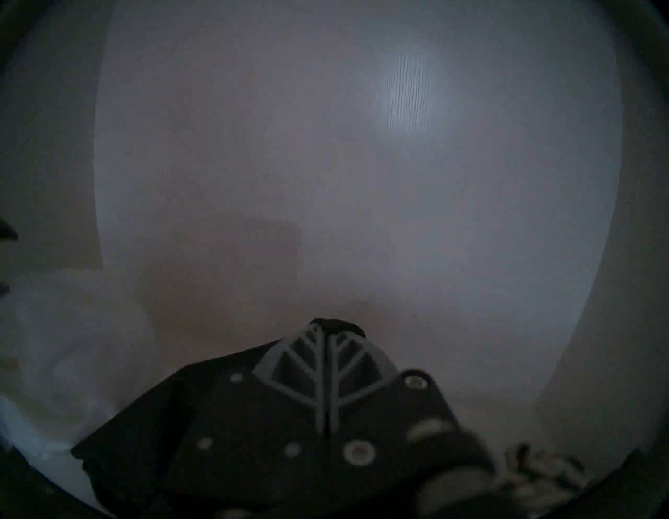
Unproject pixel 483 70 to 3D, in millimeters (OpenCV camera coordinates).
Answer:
(199, -243, 284)

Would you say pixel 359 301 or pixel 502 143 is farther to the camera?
pixel 359 301

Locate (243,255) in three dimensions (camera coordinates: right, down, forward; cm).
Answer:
(-15.2, -0.1, 44.0)

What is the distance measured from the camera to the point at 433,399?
0.067 meters

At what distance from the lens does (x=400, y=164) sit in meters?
0.344

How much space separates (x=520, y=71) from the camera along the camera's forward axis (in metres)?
0.271

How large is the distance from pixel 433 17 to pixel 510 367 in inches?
21.79

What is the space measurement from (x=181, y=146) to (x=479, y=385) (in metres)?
0.674

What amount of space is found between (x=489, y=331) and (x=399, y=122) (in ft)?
1.146

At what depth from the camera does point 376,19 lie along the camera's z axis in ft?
0.956

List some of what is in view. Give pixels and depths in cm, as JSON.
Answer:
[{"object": "pale back wall", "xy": [362, 163], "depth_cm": 35.5}]

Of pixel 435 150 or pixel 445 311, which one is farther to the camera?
pixel 445 311

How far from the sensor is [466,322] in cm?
39.2

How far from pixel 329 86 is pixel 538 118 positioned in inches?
11.30

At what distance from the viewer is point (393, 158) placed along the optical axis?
0.344m

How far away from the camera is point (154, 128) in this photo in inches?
15.93

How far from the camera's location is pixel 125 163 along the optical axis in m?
0.438

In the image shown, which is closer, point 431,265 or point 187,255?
point 431,265
